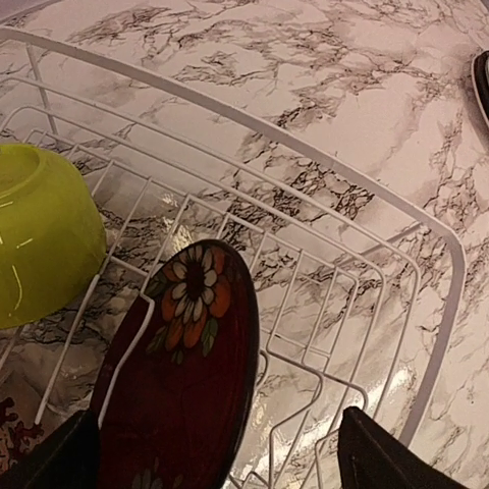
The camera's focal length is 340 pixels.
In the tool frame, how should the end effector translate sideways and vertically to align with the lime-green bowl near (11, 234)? Left 8.9 centimeters; up 3.9 centimeters
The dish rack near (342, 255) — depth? 26.9 centimeters
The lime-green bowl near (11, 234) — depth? 13.1 centimeters
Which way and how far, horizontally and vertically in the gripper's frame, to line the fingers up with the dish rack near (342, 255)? Right 10.4 centimeters; down 2.8 centimeters
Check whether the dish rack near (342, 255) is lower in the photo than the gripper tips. No
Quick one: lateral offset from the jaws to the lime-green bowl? Left 8.9 centimeters
